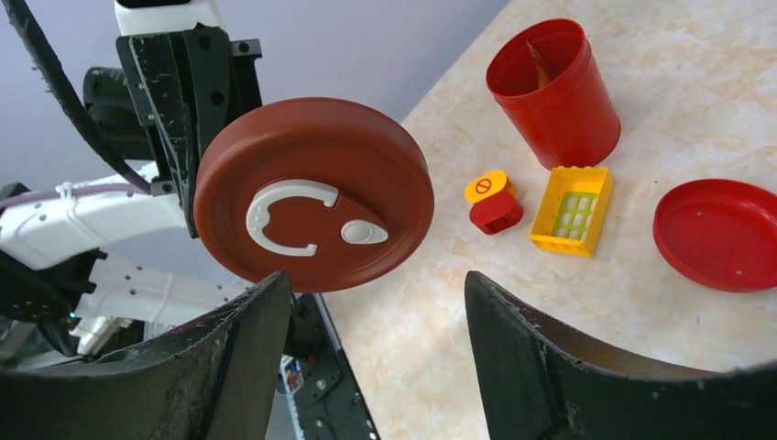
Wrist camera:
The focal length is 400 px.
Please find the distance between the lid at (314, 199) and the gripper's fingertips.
5.0 centimetres

